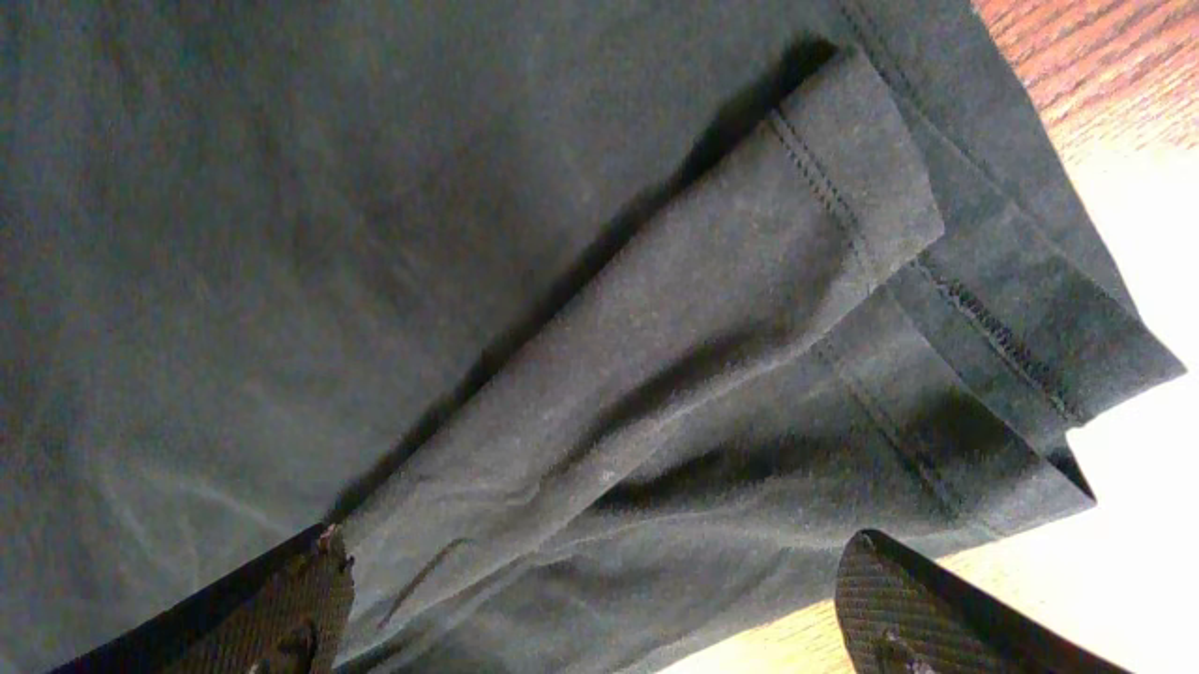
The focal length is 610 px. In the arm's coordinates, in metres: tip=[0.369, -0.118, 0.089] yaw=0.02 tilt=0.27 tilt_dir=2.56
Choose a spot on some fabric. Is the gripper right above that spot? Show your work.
Fabric: at (609, 293)
Where the gripper would land: (662, 375)
Error right in the image ≈ -0.016 m
Error up in the image ≈ 0.023 m
Image right, in the arm's axes = (cos(yaw), sin(yaw)) = (cos(0.02), sin(0.02)) = (1.000, 0.020)
Image up, in the arm's axes = (-sin(yaw), cos(yaw)) = (-0.020, 1.000)
Move = error right × image right + error up × image up = -0.016 × (1.000, 0.020) + 0.023 × (-0.020, 1.000) = (-0.016, 0.023) m
Goal = tip + move = (0.369, -0.118) + (-0.016, 0.023) = (0.353, -0.095) m
Length of the move = √((-0.016)² + 0.023²) = 0.028 m
Lined up (within 0.02 m)? 0.028 ≥ 0.02, so no
